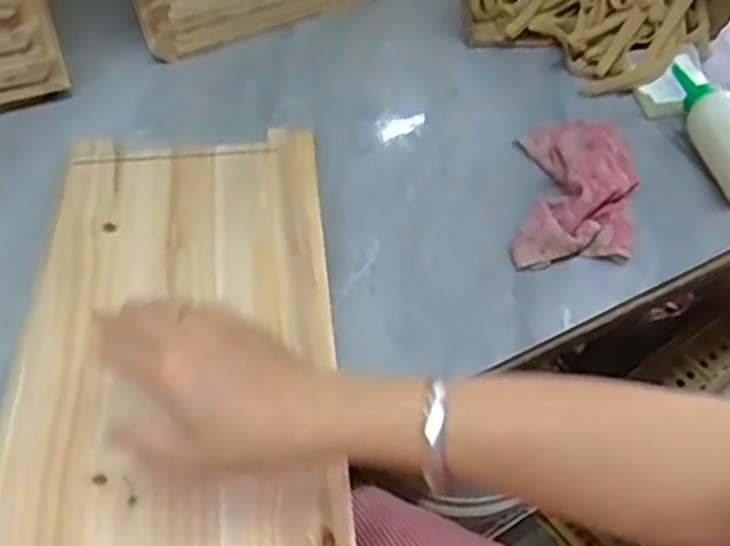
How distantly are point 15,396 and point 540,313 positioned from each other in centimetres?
39.5

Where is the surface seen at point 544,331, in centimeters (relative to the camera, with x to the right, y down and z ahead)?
(13.9, 4.7, 57.2)

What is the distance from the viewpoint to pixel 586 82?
2.400 feet

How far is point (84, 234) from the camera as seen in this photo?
1.892 ft

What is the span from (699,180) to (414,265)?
26.5cm

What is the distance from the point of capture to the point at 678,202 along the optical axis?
2.127 ft

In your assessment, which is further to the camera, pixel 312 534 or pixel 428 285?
pixel 428 285

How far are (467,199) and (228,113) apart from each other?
0.784 feet

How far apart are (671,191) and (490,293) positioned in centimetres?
19.7

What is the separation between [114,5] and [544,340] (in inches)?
22.67

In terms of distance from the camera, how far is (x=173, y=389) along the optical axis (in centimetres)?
37.6

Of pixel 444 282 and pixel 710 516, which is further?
pixel 444 282

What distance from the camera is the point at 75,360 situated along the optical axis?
0.509m

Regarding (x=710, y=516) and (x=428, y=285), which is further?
(x=428, y=285)

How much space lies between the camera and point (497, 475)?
1.135 ft

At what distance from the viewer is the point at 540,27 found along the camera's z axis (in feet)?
2.458

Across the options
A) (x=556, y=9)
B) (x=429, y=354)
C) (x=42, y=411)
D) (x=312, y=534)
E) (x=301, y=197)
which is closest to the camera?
(x=312, y=534)

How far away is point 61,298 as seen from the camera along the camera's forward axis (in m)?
0.543

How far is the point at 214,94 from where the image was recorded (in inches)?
28.33

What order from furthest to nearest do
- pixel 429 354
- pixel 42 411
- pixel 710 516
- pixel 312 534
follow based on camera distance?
1. pixel 429 354
2. pixel 42 411
3. pixel 312 534
4. pixel 710 516

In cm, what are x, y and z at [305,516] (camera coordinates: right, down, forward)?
(-3.7, 15.3, 44.8)

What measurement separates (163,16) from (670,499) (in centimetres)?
61.9

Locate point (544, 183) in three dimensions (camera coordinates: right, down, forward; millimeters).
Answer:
(154, -76, 647)
